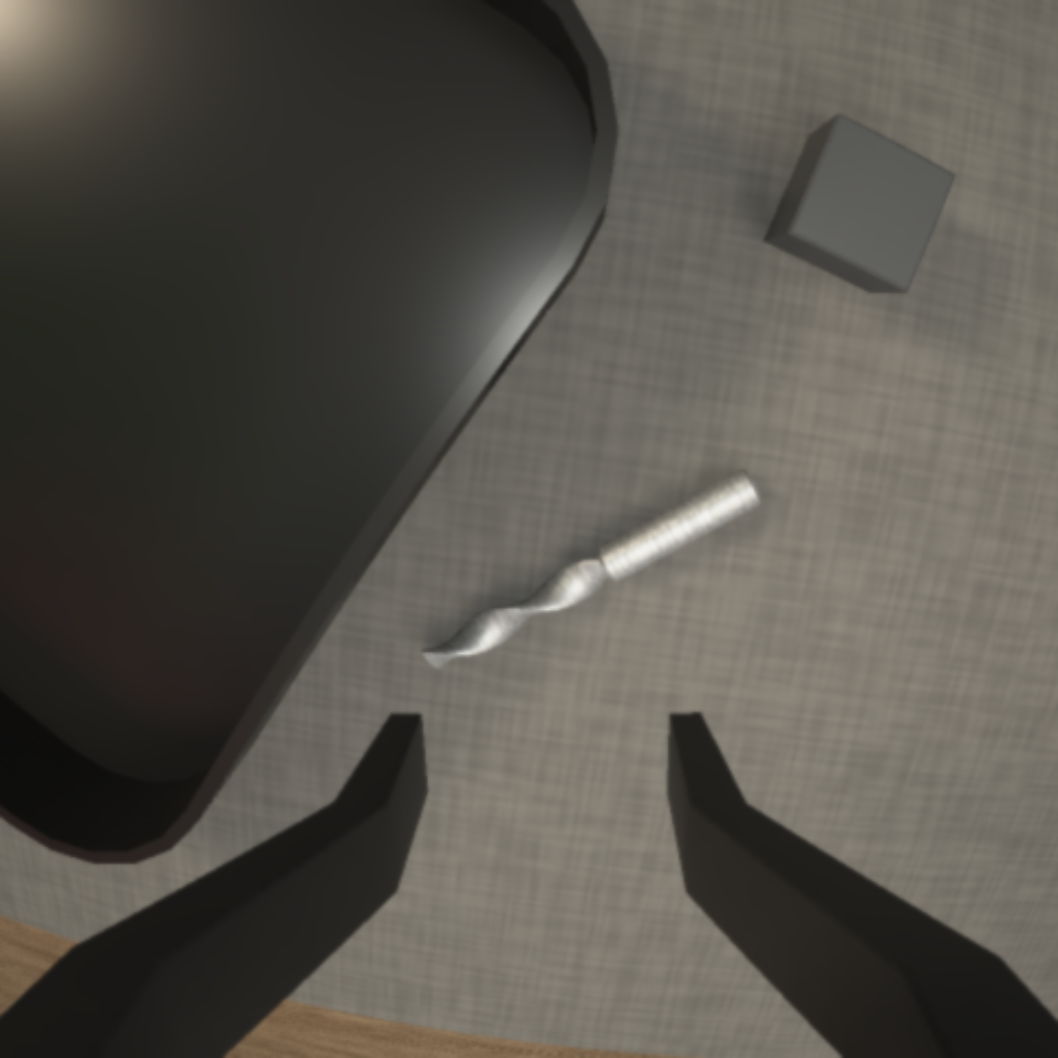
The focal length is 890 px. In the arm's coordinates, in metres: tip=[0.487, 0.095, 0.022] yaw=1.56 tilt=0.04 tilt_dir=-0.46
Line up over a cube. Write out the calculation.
Cube: at (860, 206)
Spot straight below the gripper: (565, 567)
Error right in the picture ≈ 0.062 m
Error up in the picture ≈ 0.085 m
Picture right, in the arm's axes = (cos(yaw), sin(yaw)) = (cos(1.56), sin(1.56)) = (0.011, 1.000)
Picture up, in the arm's axes = (-sin(yaw), cos(yaw)) = (-1.000, 0.011)
Move = error right * picture right + error up * picture up = 0.062 * (0.011, 1.000) + 0.085 * (-1.000, 0.011) = (-0.084, 0.063) m
Target = tip + move = (0.487, 0.095) + (-0.084, 0.063) = (0.403, 0.158) m
Length of the move = sqrt((-0.084)^2 + 0.063^2) = 0.105 m
Lined up before moving (within 0.02 m)? 0.105 >= 0.02, so no
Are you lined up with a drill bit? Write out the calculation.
Drill bit: at (607, 565)
Spot straight below the gripper: (565, 567)
Error right in the picture ≈ 0.010 m
Error up in the picture ≈ 0.002 m
Picture right, in the arm's axes = (cos(yaw), sin(yaw)) = (cos(1.56), sin(1.56)) = (0.011, 1.000)
Picture up, in the arm's axes = (-sin(yaw), cos(yaw)) = (-1.000, 0.011)
Move = error right * picture right + error up * picture up = 0.010 * (0.011, 1.000) + 0.002 * (-1.000, 0.011) = (-0.002, 0.010) m
Target = tip + move = (0.487, 0.095) + (-0.002, 0.010) = (0.485, 0.105) m
Length of the move = sqrt((-0.002)^2 + 0.010^2) = 0.010 m
Lined up (within 0.02 m)? 0.010 < 0.02, so yes
